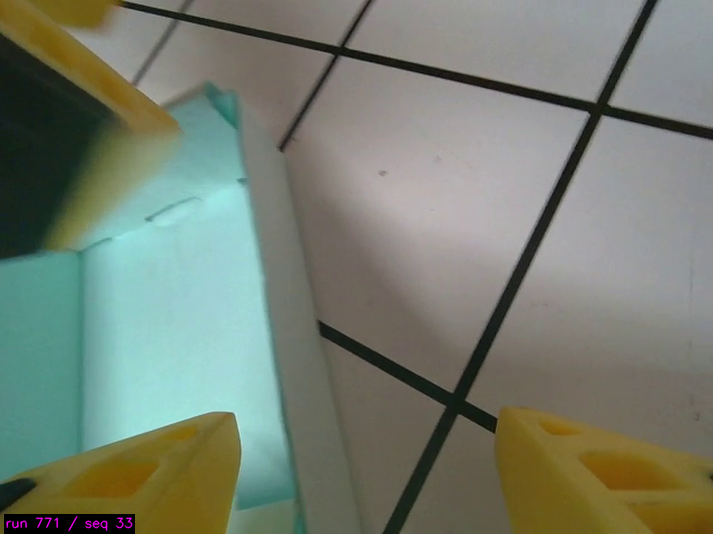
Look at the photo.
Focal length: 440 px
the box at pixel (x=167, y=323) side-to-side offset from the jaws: 0.07 m to the left.
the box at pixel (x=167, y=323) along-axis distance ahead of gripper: 0.07 m.
